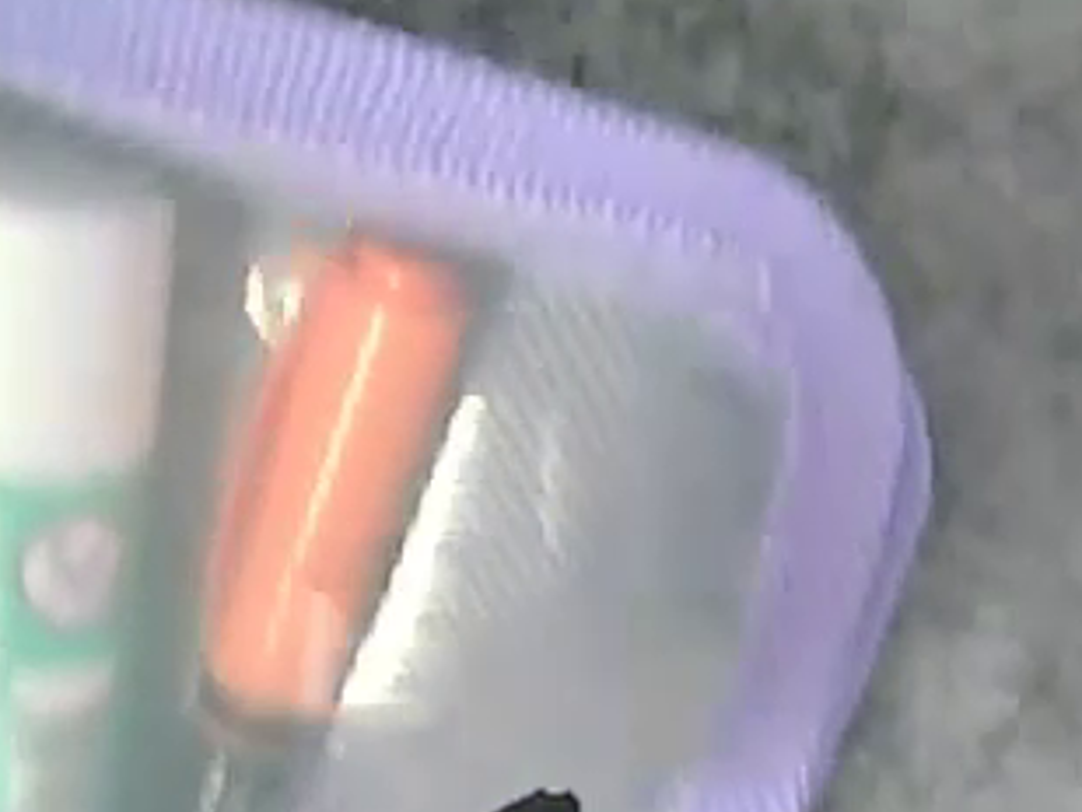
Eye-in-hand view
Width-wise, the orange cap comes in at 0.02 m.
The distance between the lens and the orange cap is 0.15 m.
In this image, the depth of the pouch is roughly 0.16 m.
